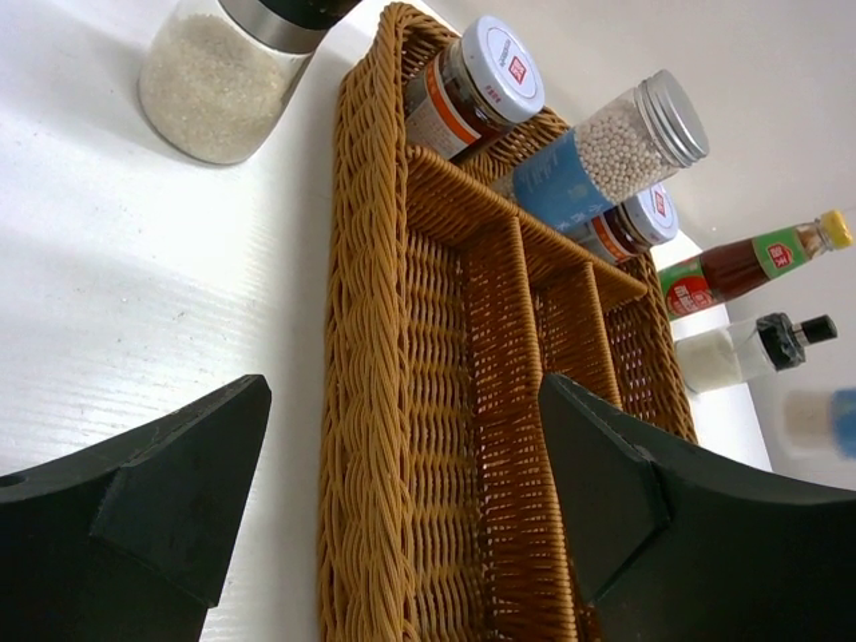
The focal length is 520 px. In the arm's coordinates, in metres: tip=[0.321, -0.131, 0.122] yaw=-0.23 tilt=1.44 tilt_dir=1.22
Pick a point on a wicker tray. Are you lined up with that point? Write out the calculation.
Wicker tray: at (459, 297)
Spot straight below the gripper: (239, 460)
Offset right in the picture ~ 0.124 m
Offset up in the picture ~ 0.127 m
Picture right, in the arm's axes = (cos(yaw), sin(yaw)) = (cos(-0.23), sin(-0.23)) = (0.974, -0.228)
Picture up, in the arm's axes = (-sin(yaw), cos(yaw)) = (0.228, 0.974)
Move = offset right * picture right + offset up * picture up = 0.124 * (0.974, -0.228) + 0.127 * (0.228, 0.974) = (0.150, 0.095) m
Target = tip + move = (0.321, -0.131) + (0.150, 0.095) = (0.471, -0.036) m
Length of the move = sqrt(0.150**2 + 0.095**2) = 0.178 m
Lined up (within 0.02 m)? 0.178 >= 0.02, so no
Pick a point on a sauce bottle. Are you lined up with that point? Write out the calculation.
Sauce bottle: at (724, 273)
Spot straight below the gripper: (239, 460)
Offset right in the picture ~ 0.376 m
Offset up in the picture ~ 0.214 m
Picture right, in the arm's axes = (cos(yaw), sin(yaw)) = (cos(-0.23), sin(-0.23)) = (0.974, -0.228)
Picture up, in the arm's axes = (-sin(yaw), cos(yaw)) = (0.228, 0.974)
Move = offset right * picture right + offset up * picture up = 0.376 * (0.974, -0.228) + 0.214 * (0.228, 0.974) = (0.415, 0.123) m
Target = tip + move = (0.321, -0.131) + (0.415, 0.123) = (0.736, -0.008) m
Length of the move = sqrt(0.415**2 + 0.123**2) = 0.433 m
Lined up (within 0.02 m)? 0.433 >= 0.02, so no
